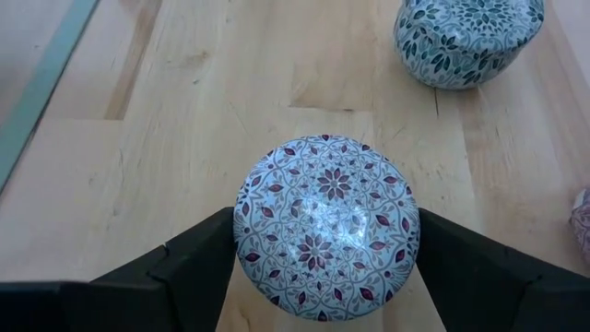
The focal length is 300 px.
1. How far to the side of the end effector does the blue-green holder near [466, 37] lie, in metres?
Right by 0.062 metres
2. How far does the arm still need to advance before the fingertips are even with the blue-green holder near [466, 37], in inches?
1.7 inches
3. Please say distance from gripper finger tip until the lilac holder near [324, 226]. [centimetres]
1.5 centimetres
